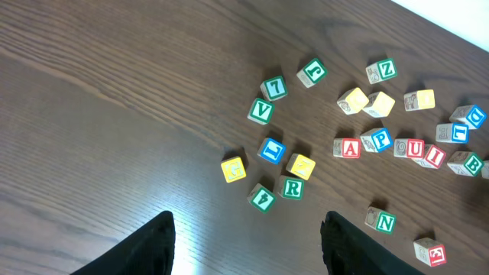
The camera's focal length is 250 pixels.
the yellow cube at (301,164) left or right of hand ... right
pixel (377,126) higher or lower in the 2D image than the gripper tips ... higher
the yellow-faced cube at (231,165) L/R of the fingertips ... left
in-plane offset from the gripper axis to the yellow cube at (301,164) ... 3.3 inches right, 5.0 inches down
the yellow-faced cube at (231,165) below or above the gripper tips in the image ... above
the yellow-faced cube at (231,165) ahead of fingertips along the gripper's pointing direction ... 9.3 inches
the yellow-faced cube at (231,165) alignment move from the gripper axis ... 0.8 inches left, 4.8 inches down
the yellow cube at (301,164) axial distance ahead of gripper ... 9.7 inches
